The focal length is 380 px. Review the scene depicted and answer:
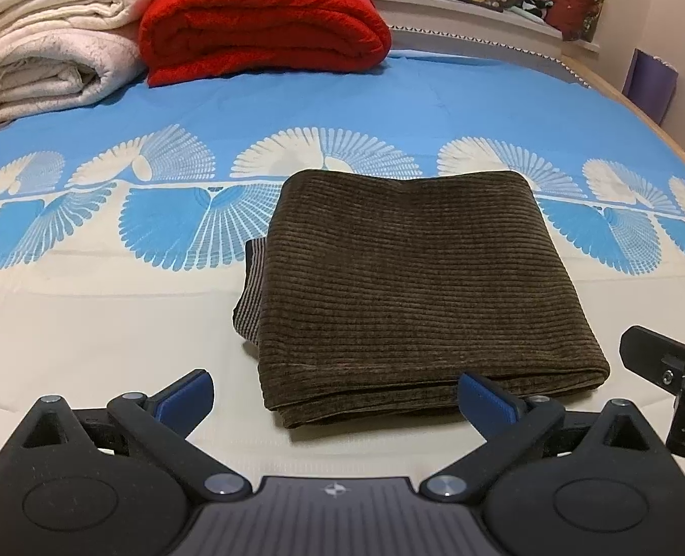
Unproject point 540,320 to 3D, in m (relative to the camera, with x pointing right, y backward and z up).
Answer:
(0.187, -0.321, -0.040)

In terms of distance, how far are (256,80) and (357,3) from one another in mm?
287

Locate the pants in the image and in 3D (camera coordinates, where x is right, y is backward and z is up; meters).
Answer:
[409, 288], at (0.059, -0.331, -0.010)

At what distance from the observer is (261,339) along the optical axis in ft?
0.924

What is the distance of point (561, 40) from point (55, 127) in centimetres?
171.9

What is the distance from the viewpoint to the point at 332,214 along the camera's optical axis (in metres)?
0.368

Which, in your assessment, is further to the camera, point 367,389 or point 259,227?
point 259,227

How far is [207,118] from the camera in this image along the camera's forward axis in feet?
2.039

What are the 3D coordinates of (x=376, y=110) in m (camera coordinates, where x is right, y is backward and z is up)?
(0.064, -0.668, 0.318)

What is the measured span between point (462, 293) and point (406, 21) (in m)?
1.215

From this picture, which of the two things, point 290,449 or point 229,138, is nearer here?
point 290,449

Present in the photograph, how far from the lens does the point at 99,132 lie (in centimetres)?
60.6

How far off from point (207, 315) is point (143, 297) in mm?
82

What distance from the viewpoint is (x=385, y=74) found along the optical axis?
31.68 inches

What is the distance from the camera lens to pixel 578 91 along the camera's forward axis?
924mm

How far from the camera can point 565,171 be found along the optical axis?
588 millimetres

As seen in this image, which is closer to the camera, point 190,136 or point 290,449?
point 290,449

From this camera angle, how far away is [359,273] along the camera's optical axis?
1.085 ft
